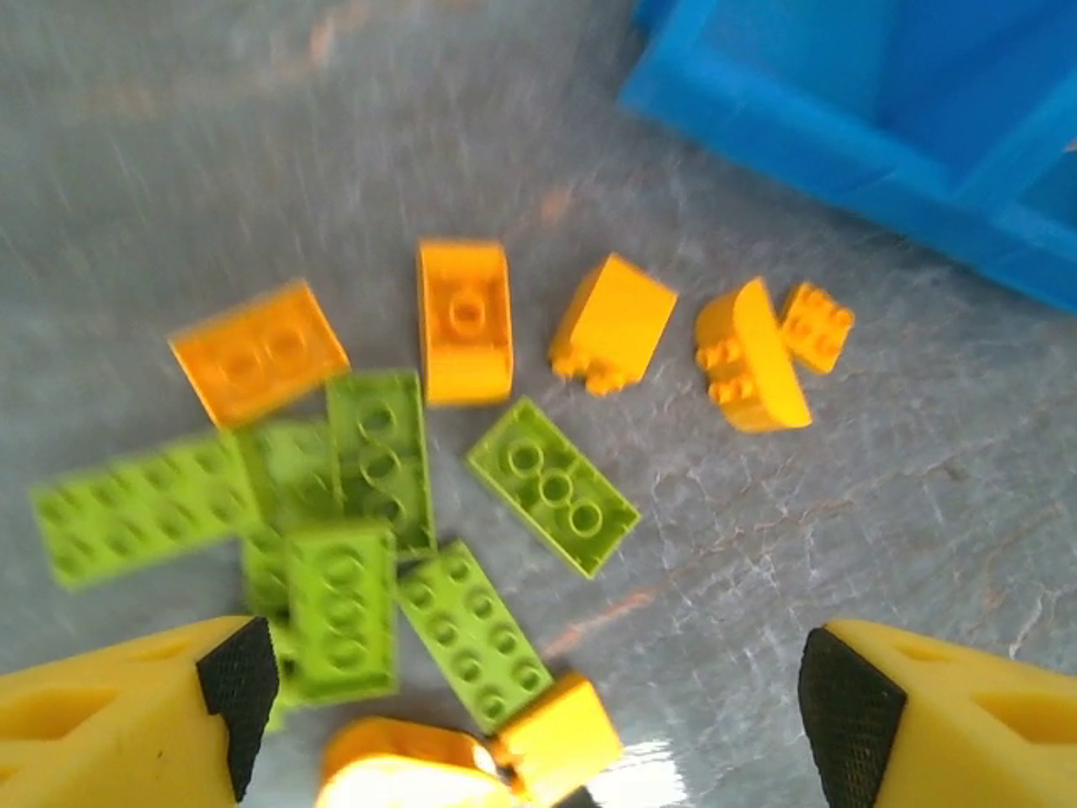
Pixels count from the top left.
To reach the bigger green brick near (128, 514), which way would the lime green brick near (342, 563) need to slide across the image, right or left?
Left.
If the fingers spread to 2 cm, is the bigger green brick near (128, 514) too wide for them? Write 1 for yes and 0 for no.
1
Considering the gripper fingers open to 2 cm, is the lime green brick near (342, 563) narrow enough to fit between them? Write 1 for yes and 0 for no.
0
